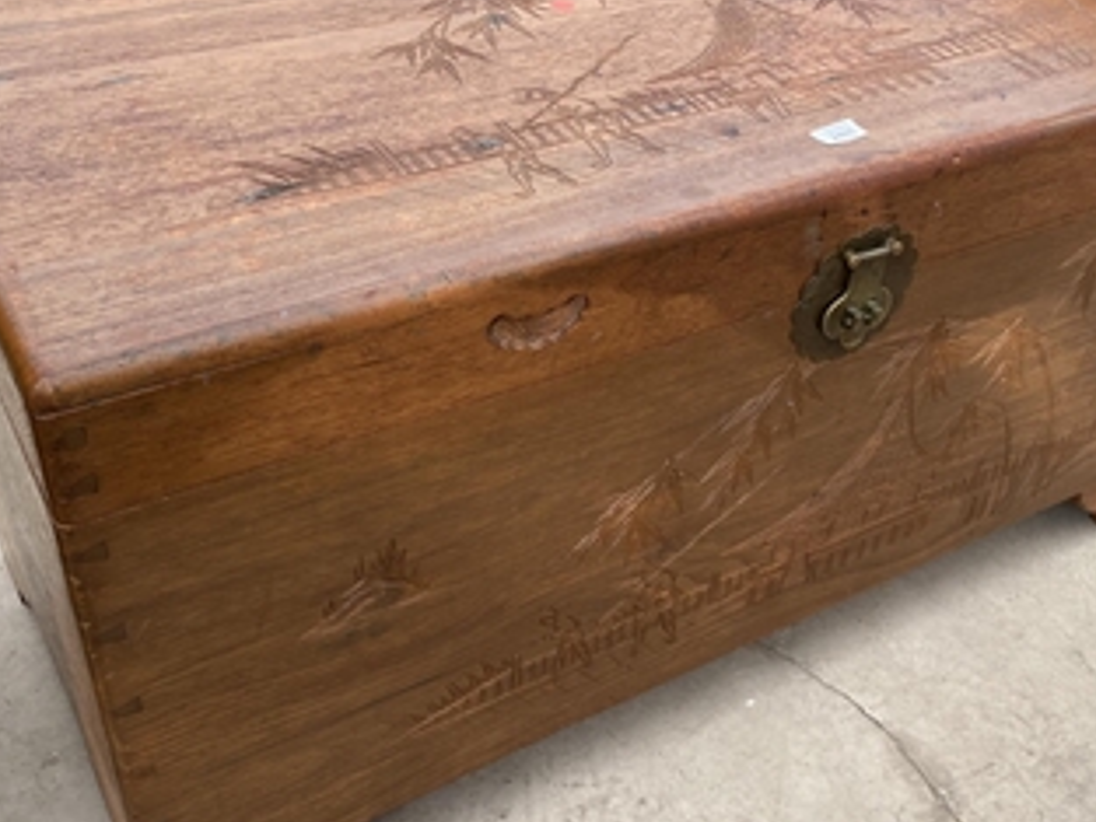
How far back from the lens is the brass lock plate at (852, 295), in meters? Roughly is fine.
It's about 1.19m away.
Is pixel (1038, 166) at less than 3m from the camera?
yes
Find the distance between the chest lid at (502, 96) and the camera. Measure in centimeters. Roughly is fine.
118cm.
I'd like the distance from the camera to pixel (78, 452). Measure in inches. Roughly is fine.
Somewhere near 37in.
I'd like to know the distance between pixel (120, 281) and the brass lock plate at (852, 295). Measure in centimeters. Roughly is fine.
The distance is about 47cm.
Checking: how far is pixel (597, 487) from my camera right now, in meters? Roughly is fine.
1.18m, roughly.
